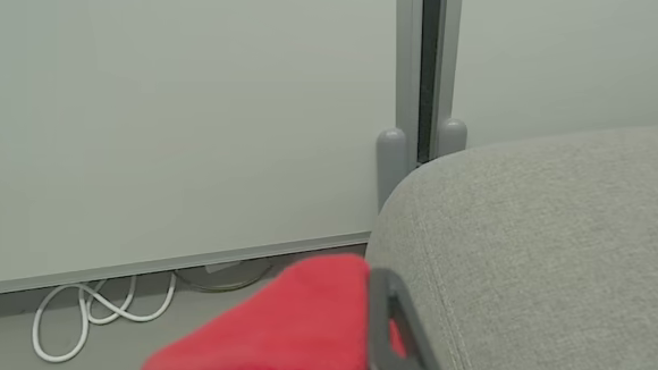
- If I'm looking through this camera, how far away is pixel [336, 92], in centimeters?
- 68 cm
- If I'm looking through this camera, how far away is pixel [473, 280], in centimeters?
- 32 cm
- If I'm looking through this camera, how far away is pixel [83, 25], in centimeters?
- 61 cm
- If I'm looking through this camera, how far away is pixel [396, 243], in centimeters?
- 41 cm
